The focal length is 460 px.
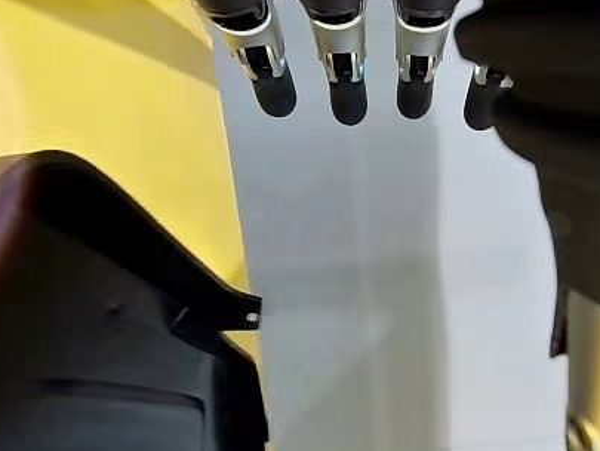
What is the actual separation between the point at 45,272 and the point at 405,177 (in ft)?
1.61

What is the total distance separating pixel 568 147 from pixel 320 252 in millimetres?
566

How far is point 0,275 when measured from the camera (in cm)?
14.2

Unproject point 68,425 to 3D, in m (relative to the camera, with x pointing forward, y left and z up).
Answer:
(0.160, 0.072, -0.063)

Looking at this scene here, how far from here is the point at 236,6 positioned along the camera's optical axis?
111mm

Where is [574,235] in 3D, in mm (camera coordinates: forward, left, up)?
(59, -37, -1)

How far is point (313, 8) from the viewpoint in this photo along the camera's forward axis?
140mm

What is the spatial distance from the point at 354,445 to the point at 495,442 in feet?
0.72

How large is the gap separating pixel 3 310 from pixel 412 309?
0.56 metres

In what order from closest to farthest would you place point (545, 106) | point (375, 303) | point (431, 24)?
point (545, 106) → point (431, 24) → point (375, 303)

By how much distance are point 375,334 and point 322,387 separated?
109 millimetres

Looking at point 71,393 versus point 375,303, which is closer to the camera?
point 71,393

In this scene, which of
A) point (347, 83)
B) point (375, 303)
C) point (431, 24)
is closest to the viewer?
point (431, 24)

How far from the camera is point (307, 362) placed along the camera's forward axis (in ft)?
2.15

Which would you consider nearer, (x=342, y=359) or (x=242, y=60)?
(x=242, y=60)

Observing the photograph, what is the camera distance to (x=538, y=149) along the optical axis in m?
0.06

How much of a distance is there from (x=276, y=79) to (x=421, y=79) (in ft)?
0.18

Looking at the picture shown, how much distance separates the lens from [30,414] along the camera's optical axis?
146mm

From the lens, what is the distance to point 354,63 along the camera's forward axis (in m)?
0.17

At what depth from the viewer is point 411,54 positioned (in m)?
0.16

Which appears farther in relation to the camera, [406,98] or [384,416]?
[384,416]

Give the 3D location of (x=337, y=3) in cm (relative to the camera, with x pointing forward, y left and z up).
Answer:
(13.3, -1.1, 6.4)

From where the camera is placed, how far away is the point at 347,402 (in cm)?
67.0
